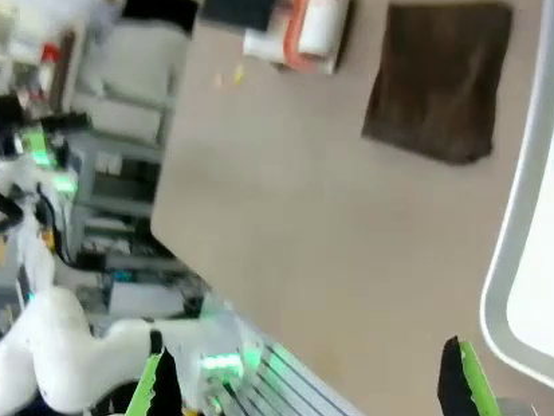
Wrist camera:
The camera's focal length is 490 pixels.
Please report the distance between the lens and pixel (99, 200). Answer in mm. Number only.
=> 2167
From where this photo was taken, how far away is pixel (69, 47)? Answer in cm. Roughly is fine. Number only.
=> 198
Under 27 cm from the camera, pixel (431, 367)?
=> No.
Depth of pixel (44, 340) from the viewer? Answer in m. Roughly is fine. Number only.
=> 0.69
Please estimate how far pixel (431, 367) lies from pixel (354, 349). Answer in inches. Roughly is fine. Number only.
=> 4
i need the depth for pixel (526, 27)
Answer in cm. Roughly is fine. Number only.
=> 39
